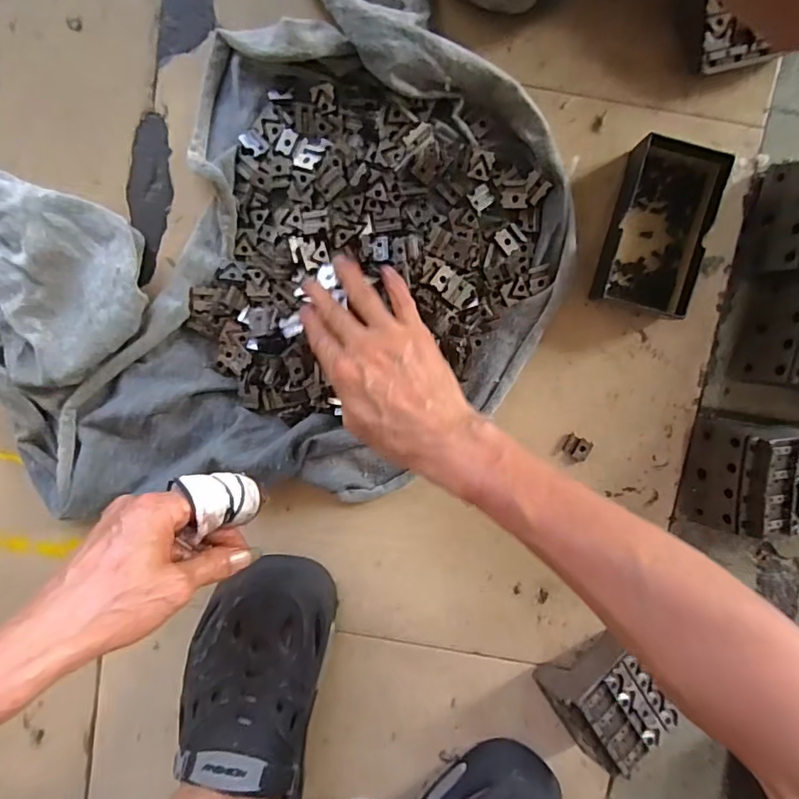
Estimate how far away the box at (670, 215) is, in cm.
42.9
